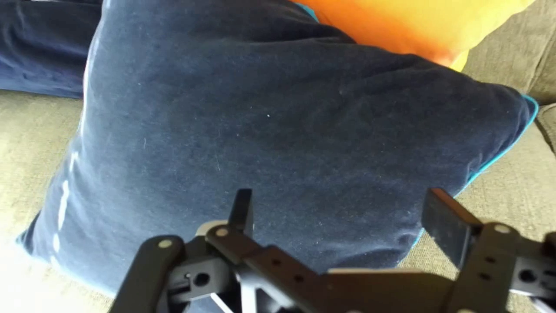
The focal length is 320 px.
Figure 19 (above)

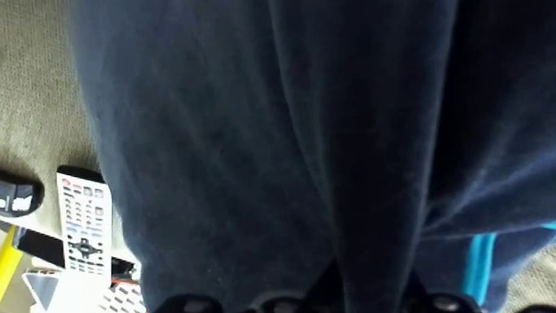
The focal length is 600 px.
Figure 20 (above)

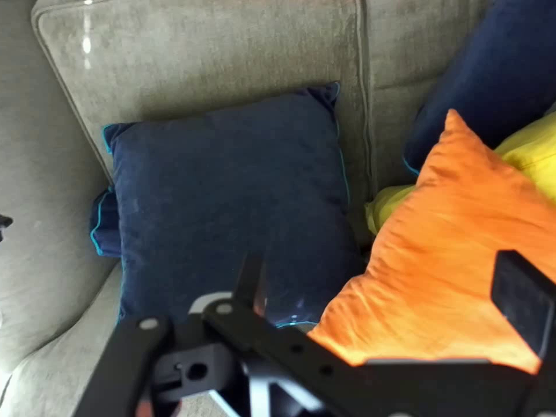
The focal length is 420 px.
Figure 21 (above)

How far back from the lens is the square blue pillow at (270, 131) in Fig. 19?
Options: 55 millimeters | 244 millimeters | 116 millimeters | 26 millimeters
244 millimeters
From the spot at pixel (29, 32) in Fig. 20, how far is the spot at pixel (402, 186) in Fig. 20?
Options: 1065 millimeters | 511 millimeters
511 millimeters
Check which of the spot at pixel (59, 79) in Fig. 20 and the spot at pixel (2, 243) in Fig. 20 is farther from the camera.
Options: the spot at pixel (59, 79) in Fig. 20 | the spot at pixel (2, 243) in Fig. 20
the spot at pixel (2, 243) in Fig. 20
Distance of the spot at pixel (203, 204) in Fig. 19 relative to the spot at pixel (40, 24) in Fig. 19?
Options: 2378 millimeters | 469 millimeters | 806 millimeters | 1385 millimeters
469 millimeters
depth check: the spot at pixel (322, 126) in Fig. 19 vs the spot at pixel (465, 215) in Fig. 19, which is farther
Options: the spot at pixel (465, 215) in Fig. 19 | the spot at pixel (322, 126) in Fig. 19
the spot at pixel (322, 126) in Fig. 19
